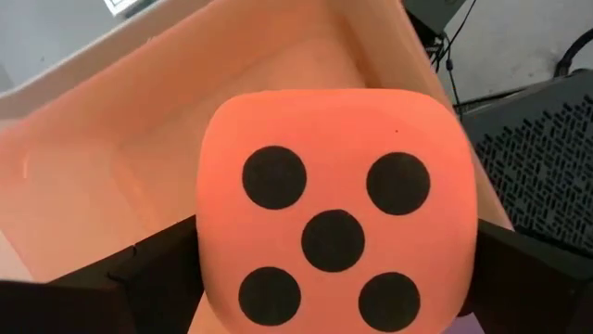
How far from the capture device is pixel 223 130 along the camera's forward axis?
0.076 m

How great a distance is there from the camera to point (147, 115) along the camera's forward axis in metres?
0.165

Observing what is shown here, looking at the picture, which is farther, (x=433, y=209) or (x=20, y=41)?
(x=20, y=41)

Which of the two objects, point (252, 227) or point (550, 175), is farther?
point (550, 175)

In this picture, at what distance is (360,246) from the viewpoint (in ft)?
0.255

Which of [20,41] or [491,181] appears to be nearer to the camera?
[20,41]

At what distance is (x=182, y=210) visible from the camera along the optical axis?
0.614 feet

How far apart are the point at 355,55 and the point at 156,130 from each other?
4.96 inches

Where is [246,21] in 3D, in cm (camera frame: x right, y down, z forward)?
(-2.4, -6.7, 13.5)

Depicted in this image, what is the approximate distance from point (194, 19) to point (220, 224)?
0.268 feet

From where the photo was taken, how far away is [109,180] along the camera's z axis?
0.609 ft

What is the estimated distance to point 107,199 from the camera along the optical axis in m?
0.182

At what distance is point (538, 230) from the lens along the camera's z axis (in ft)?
1.476

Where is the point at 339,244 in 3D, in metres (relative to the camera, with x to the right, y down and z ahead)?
(0.011, 0.020, 0.078)

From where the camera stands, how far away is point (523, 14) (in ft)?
3.142

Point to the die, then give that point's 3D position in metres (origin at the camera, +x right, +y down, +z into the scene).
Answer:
(338, 213), at (0.011, 0.012, 0.077)

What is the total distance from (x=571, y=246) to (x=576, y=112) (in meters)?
0.201

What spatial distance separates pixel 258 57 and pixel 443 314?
0.150 metres
